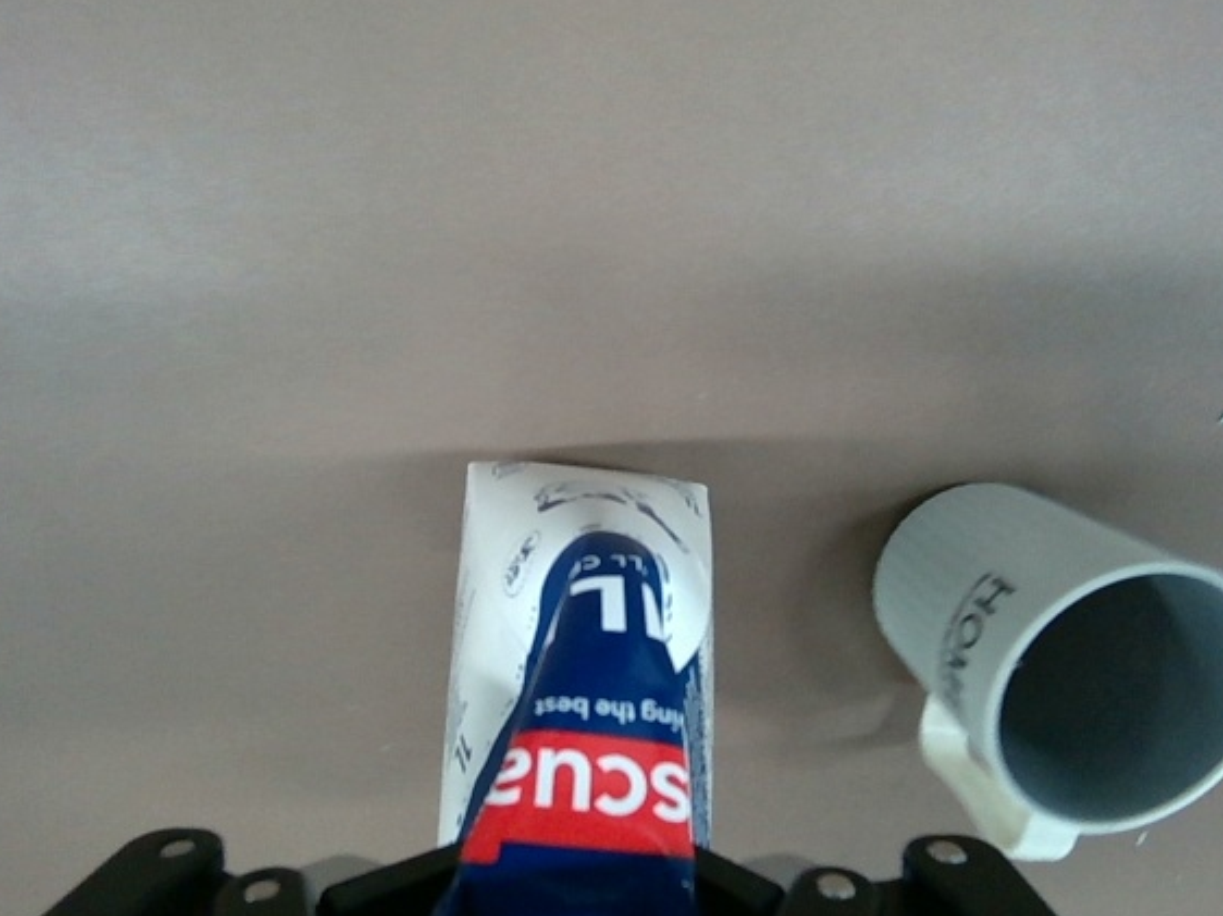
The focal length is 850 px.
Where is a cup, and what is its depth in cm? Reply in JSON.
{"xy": [1100, 692], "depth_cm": 28.4}
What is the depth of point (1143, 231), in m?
0.285
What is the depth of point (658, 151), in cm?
26.6
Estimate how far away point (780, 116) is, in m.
0.266
